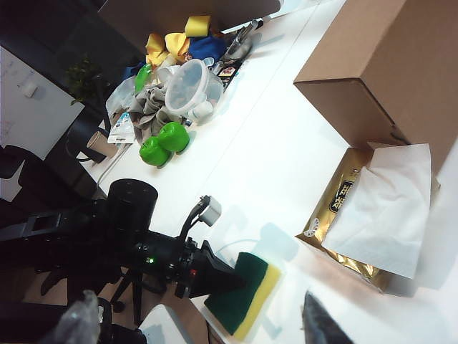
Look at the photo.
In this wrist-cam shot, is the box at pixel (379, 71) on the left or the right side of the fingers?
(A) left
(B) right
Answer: B
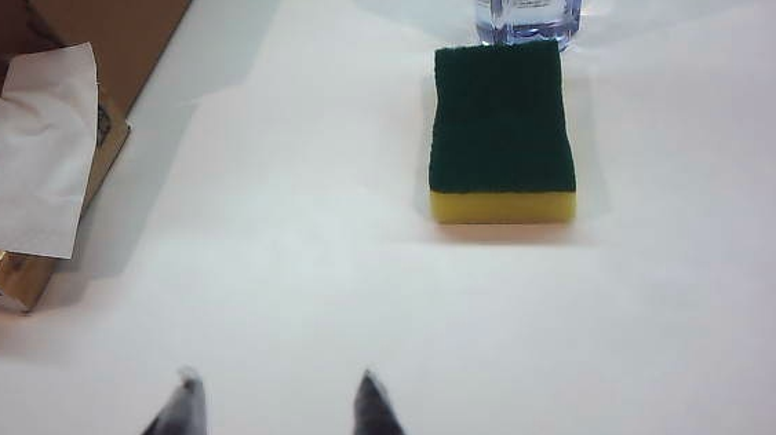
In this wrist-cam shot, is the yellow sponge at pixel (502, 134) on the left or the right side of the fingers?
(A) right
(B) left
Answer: A
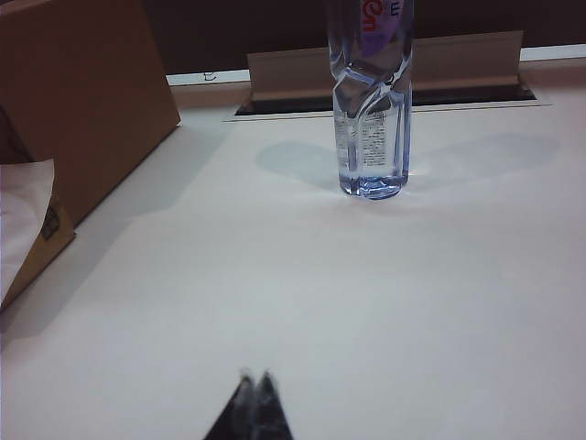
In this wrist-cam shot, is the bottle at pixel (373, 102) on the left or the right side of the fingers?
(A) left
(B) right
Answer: B
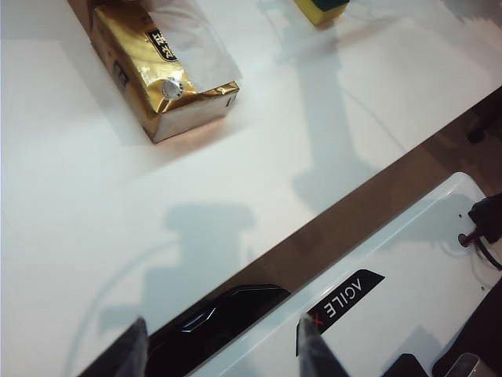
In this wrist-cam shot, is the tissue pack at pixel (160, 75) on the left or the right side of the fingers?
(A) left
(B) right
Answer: A
